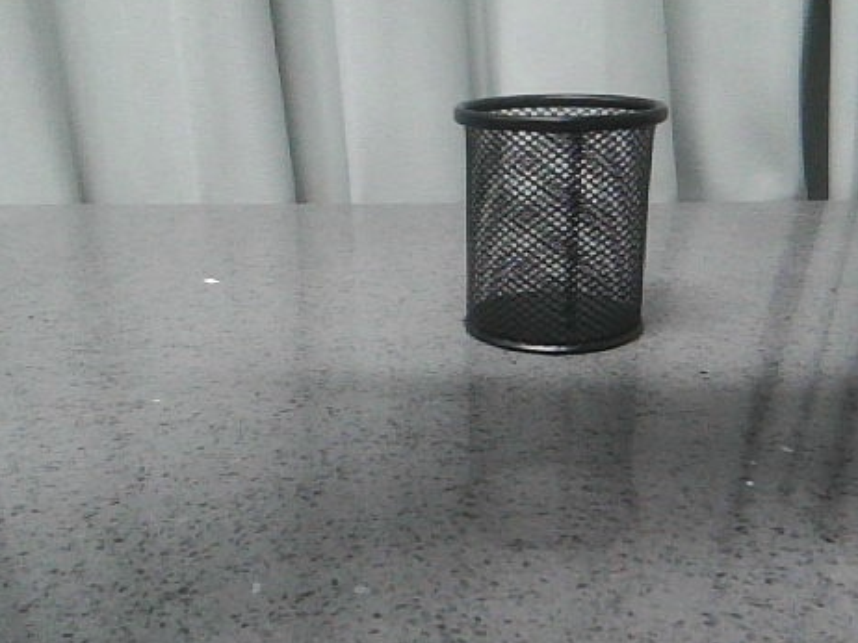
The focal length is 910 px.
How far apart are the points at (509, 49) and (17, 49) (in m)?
0.340
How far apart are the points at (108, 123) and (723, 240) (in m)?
0.482
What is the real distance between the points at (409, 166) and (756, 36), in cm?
26.8
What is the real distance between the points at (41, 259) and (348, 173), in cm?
23.9
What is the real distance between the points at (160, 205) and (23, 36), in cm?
14.2
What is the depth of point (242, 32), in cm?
62.5
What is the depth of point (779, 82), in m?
0.670
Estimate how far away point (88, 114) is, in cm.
69.1
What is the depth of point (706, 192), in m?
0.715
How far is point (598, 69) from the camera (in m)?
0.629
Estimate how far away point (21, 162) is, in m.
0.657
